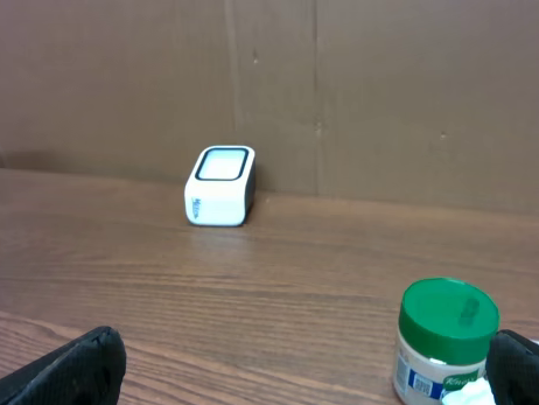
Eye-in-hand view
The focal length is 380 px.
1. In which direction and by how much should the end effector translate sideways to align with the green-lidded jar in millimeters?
Right by 95 millimeters
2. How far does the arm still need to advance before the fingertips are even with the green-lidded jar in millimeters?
Roughly 130 millimeters
